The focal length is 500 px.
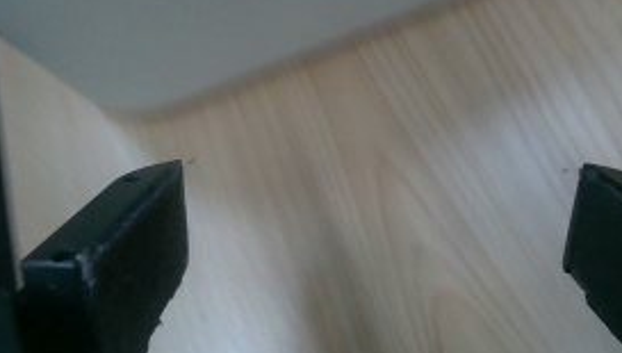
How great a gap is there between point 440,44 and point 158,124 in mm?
106

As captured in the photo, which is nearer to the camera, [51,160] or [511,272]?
[511,272]

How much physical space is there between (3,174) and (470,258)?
0.165 meters

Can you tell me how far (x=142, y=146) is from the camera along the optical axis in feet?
0.586

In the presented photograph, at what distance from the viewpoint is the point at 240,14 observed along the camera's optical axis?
14.6 cm

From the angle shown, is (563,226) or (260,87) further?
(260,87)

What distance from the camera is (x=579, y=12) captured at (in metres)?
0.173

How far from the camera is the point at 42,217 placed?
175mm

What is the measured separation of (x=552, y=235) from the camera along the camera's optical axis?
149 millimetres

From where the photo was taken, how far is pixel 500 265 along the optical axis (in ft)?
0.486

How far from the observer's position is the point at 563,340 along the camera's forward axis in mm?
139

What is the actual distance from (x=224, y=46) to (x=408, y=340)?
0.348ft

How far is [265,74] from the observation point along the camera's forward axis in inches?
7.08

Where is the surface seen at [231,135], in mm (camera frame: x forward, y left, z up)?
(175, 28, 14)

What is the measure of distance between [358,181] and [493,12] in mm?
81

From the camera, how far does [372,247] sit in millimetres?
156

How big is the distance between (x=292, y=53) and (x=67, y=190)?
93 mm

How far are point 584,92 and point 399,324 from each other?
0.324 ft

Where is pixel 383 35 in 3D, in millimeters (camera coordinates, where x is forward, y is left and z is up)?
(180, -27, 52)

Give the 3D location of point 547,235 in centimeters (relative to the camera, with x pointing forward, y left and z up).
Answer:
(14.9, -7.3, -1.8)
